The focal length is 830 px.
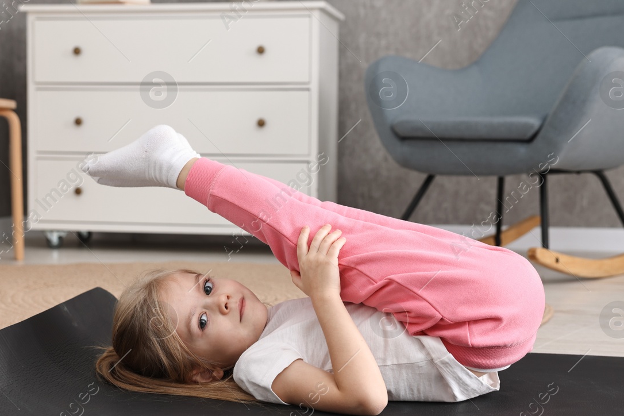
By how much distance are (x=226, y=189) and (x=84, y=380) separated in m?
0.35

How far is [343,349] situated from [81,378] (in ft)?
1.37

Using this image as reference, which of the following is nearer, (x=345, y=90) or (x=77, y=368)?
(x=77, y=368)

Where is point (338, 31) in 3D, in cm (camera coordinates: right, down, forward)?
(10, -67, 319)

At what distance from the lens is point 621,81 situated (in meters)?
2.36

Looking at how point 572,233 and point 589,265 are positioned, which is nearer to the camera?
point 589,265

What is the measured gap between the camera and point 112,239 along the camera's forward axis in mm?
3410

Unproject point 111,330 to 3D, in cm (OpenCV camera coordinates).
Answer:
(-34, 21, 141)

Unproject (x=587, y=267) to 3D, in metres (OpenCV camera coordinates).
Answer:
(0.79, 0.17, 2.43)

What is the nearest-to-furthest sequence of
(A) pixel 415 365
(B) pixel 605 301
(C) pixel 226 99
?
1. (A) pixel 415 365
2. (B) pixel 605 301
3. (C) pixel 226 99

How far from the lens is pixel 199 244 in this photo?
11.1ft

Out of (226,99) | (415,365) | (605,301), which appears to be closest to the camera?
(415,365)

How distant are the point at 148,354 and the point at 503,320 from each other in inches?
19.3

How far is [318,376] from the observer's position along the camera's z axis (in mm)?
1095

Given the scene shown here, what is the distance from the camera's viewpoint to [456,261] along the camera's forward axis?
3.76 feet

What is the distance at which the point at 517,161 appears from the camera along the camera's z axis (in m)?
2.40

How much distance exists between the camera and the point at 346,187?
3308 millimetres

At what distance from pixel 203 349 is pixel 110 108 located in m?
1.90

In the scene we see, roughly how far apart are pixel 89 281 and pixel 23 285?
18cm

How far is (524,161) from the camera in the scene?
2387 mm

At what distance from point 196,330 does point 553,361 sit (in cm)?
64

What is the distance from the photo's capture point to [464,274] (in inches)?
44.3

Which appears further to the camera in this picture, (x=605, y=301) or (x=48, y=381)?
(x=605, y=301)
